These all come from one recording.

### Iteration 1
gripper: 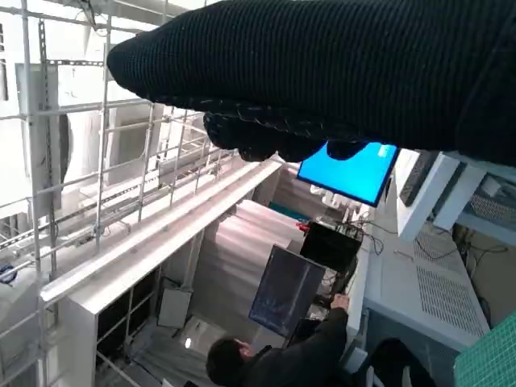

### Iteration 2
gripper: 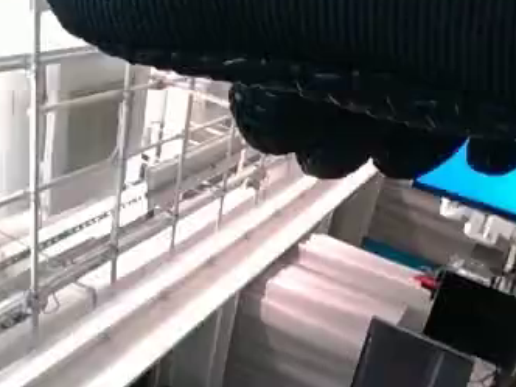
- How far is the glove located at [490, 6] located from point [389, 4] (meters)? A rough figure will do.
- approx. 0.01 metres
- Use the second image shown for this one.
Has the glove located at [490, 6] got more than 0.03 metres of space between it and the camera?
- yes
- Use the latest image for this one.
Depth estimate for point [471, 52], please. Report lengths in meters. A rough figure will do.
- approx. 0.06 metres
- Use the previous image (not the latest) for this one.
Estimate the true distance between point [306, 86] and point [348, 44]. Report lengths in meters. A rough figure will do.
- approx. 0.01 metres
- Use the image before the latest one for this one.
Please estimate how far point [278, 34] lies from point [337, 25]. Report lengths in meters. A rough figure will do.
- approx. 0.01 metres
